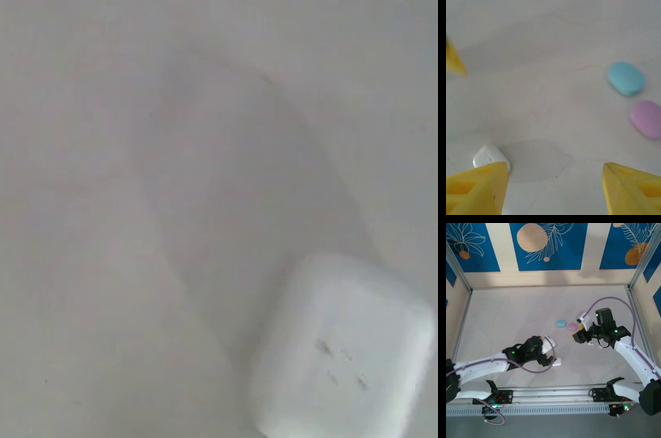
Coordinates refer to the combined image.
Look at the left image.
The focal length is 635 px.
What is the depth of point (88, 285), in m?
0.220
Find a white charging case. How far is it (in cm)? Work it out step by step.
Position in the image: (342, 362)
Edge pixels: (263, 336), (420, 390)
Apparent size = √((420 − 263)² + (390 − 336)²) = 166 px
Actual size ≈ 4.9 cm
Distance from the camera = focal length × actual size ÷ apparent size = 635 × 4.9 ÷ 166 = 18.7 cm
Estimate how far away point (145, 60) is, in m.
0.250
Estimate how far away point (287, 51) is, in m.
0.241
